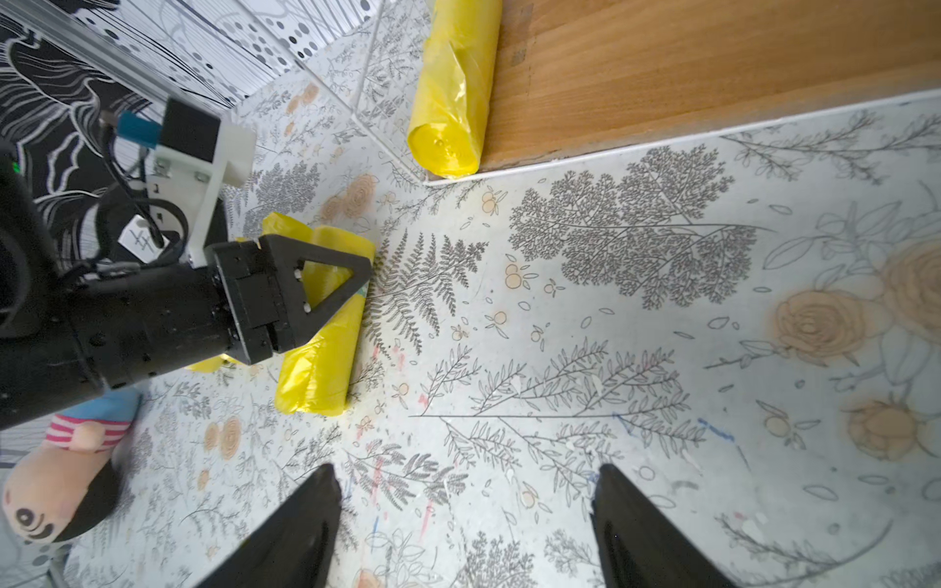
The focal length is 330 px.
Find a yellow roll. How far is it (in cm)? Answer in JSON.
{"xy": [456, 82], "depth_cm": 20.4}
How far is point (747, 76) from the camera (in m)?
0.163
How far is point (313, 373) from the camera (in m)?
0.231
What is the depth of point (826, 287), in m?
0.139
